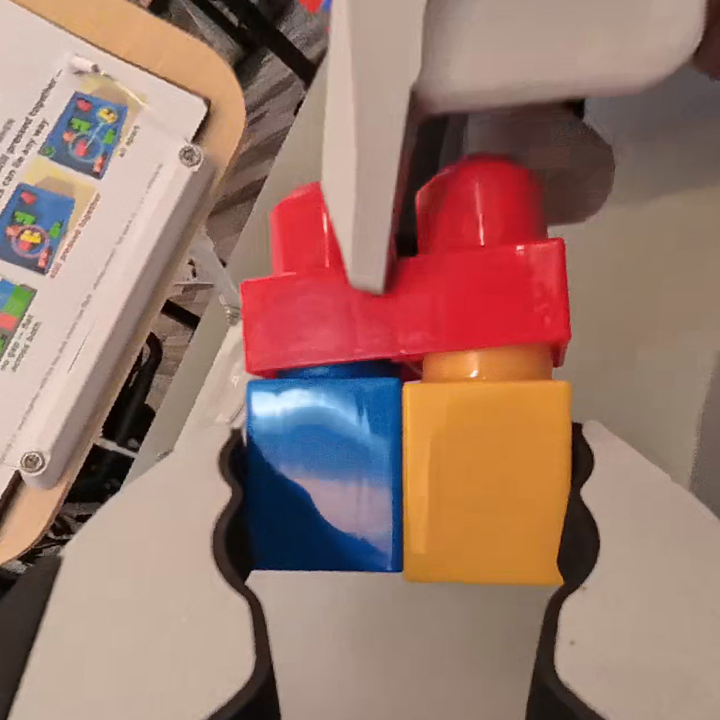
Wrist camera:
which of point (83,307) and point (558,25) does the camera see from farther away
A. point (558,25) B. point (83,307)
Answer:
B. point (83,307)
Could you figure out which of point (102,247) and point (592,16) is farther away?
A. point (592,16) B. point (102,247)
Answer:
B. point (102,247)
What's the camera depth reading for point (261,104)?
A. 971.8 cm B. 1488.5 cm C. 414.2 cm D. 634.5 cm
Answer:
C. 414.2 cm
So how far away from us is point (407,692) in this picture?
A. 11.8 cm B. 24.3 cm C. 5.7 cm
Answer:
B. 24.3 cm
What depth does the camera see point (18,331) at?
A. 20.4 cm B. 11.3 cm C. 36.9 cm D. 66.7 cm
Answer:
C. 36.9 cm
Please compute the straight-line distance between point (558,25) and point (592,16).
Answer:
0.5 cm
